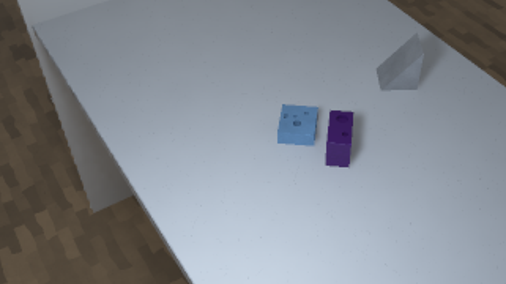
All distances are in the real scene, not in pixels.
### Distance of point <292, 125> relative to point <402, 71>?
9.7 inches.

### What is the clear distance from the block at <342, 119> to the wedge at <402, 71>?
5.5 inches.

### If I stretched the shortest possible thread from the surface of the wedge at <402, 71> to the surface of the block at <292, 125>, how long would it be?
5.8 inches.

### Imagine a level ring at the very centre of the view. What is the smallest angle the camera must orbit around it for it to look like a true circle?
45 degrees.

